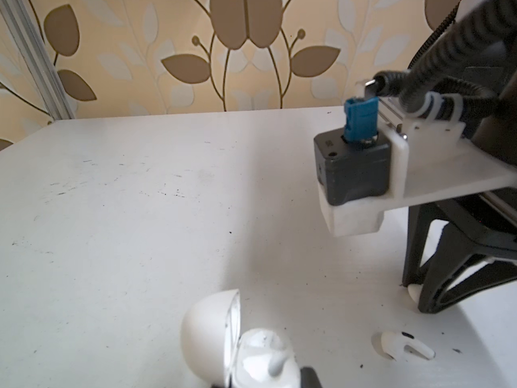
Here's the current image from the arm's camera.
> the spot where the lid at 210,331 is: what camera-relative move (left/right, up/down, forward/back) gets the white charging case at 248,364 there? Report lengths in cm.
left: 1.2, up: 0.8, forward: 0.3
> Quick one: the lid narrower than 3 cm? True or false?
True
